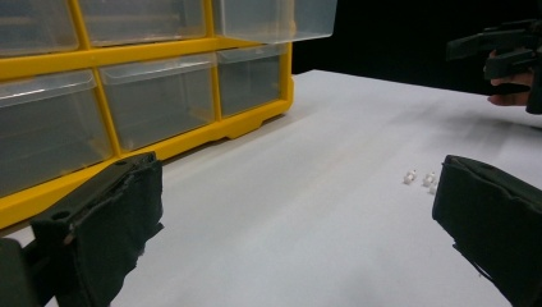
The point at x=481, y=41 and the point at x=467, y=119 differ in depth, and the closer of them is the point at x=481, y=41.
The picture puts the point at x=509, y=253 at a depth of 6.8 cm.
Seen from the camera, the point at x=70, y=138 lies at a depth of 22.7 cm.
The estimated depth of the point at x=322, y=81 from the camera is 61.8 cm.
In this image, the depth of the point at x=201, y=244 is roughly 19.9 cm.
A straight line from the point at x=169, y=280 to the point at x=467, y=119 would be 44.9 cm long.
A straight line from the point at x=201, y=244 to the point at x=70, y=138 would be 14.1 cm long.
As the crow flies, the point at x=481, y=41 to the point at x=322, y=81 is 31.1 cm.
